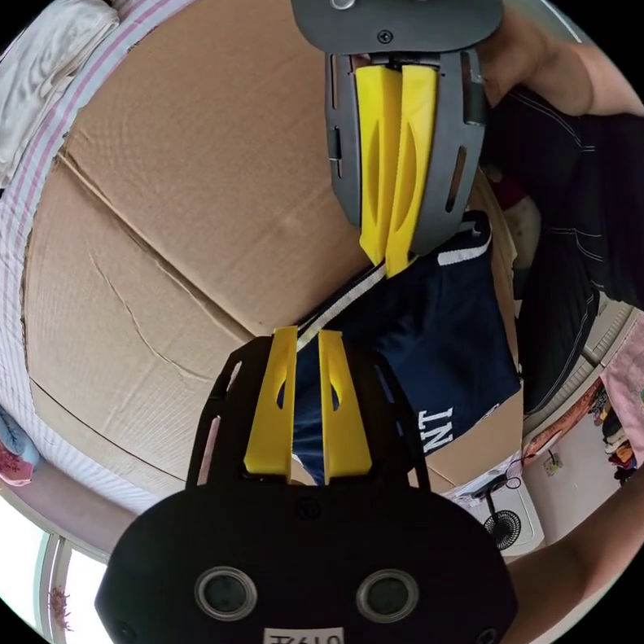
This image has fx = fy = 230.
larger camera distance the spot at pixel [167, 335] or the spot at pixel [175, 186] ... the spot at pixel [167, 335]
